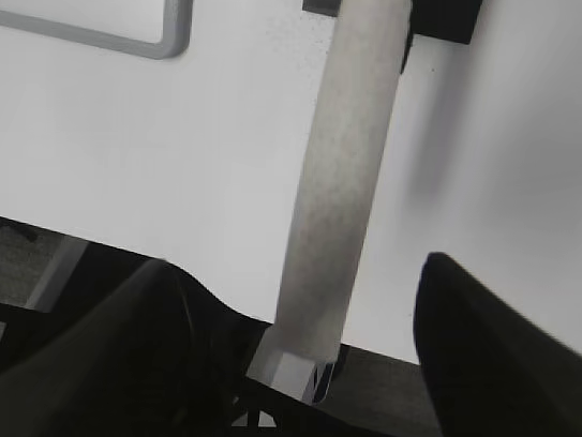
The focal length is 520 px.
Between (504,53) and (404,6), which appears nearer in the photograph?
(404,6)

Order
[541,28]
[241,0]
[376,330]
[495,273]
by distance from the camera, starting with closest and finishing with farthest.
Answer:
[541,28] → [241,0] → [495,273] → [376,330]

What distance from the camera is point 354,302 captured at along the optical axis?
31.1 cm

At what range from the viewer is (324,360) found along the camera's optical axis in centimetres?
14.4

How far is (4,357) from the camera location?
1.879ft

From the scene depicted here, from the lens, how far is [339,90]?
0.377ft

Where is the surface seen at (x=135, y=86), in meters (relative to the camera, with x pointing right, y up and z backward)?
(-0.082, 0.070, -0.278)

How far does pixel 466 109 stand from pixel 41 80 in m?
0.224

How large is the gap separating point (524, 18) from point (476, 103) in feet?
0.136

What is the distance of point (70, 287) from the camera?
660 millimetres

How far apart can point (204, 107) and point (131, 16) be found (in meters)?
0.056

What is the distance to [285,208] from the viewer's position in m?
0.292

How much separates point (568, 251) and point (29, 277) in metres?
1.355

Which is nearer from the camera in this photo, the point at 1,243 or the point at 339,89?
the point at 339,89

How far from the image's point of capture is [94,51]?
27.4 centimetres

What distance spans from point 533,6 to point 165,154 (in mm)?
196

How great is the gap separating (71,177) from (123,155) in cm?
3.8

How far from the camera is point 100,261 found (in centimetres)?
65.9

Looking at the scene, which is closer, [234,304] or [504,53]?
[504,53]

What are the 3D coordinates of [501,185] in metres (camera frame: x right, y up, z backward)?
(0.105, 0.016, -0.262)

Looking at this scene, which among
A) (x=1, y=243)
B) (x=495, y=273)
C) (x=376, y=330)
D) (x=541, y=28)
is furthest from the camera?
(x=1, y=243)

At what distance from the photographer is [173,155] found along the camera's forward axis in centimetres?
29.1

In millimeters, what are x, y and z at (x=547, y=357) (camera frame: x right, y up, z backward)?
(39, -21, -80)
